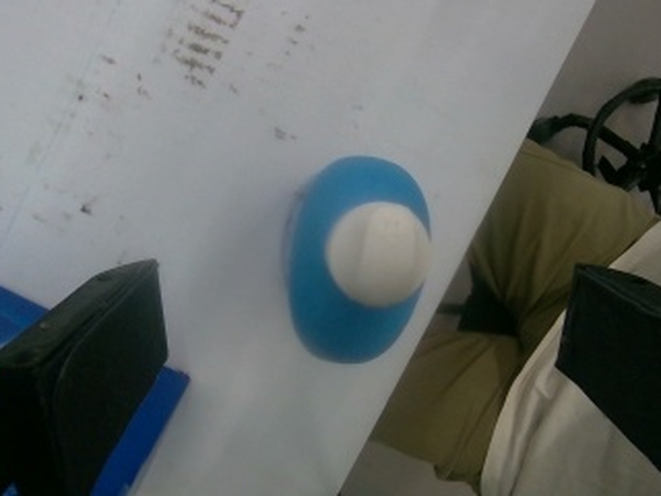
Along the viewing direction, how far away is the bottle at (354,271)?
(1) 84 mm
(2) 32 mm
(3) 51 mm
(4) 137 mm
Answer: (4) 137 mm
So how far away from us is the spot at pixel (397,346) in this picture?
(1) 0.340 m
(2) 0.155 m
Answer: (1) 0.340 m
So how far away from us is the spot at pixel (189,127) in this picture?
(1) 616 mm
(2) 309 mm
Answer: (2) 309 mm
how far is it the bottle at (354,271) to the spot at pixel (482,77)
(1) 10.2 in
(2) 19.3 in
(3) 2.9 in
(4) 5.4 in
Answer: (1) 10.2 in
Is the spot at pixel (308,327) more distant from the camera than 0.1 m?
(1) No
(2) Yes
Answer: (2) Yes
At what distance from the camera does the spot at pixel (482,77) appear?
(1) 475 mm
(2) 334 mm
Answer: (2) 334 mm
